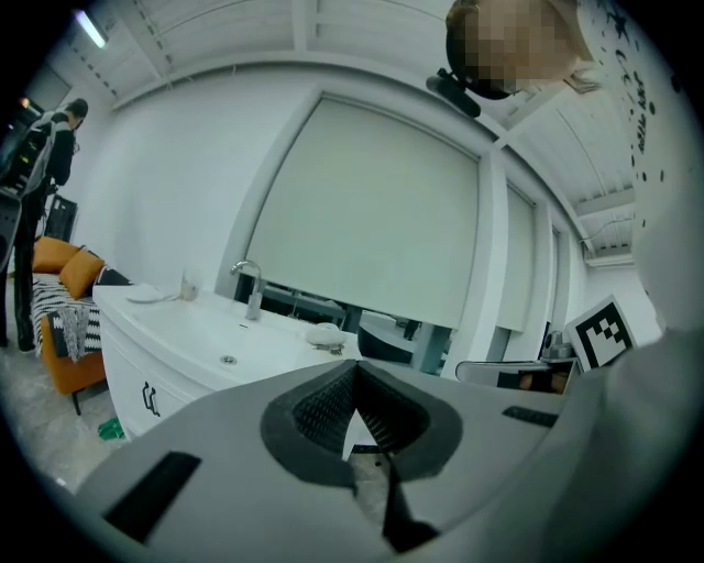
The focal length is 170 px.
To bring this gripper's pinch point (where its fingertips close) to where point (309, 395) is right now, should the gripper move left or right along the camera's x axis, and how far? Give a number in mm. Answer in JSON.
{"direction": "left", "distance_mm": 26}

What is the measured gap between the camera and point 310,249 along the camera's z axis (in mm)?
943

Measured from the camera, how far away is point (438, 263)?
106.2 centimetres

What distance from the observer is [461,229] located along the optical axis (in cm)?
110.0

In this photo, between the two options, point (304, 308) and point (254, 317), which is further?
point (304, 308)

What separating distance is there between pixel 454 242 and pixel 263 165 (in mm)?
1347

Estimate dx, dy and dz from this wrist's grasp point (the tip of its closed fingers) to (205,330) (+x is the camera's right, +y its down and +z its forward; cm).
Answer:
(-62.7, 15.9, 42.6)

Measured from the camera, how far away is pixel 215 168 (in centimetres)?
69.6

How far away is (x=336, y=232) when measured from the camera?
96.5cm

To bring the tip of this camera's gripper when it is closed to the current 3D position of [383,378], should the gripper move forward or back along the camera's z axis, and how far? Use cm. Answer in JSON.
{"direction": "back", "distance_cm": 3.6}

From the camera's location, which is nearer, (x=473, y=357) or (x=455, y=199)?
(x=473, y=357)

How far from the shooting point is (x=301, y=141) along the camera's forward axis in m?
0.94

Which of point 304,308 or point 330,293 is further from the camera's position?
point 304,308

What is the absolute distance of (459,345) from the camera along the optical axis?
1.04m

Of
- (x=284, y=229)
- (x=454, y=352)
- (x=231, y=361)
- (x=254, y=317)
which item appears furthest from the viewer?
(x=454, y=352)

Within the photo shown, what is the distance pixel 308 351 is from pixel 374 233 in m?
0.75

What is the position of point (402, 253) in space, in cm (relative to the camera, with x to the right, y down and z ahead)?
(30.5, -16.6, 102.3)

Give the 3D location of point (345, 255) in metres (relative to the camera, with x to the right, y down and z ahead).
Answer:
(-0.048, -0.142, 0.972)

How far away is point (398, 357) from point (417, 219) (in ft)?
4.31

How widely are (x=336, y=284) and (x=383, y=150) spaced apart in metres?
1.03

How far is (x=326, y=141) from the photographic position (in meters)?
0.96

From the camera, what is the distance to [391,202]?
1.02 meters

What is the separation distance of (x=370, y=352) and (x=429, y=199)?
1.48 m

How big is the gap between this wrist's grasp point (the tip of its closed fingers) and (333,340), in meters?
0.57

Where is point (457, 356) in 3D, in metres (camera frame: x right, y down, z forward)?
(0.746, 0.562, 1.026)

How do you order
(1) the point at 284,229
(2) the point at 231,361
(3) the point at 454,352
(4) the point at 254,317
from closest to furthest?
(2) the point at 231,361 < (4) the point at 254,317 < (1) the point at 284,229 < (3) the point at 454,352

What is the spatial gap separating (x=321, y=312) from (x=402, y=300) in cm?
80.5
